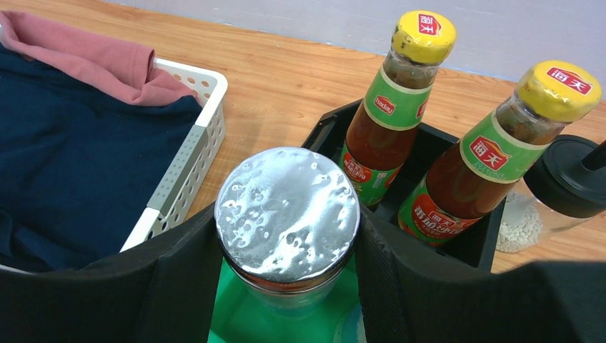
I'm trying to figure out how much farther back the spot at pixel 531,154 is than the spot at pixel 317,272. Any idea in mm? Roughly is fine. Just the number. 65
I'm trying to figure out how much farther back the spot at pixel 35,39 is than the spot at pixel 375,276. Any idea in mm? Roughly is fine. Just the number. 195
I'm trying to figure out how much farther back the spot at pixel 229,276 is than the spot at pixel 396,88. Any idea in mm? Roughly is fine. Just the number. 47
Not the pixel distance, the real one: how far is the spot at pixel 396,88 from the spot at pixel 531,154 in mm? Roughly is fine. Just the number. 83
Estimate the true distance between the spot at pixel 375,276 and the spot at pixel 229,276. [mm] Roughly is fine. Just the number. 160
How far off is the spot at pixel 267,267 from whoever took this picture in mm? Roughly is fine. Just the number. 105
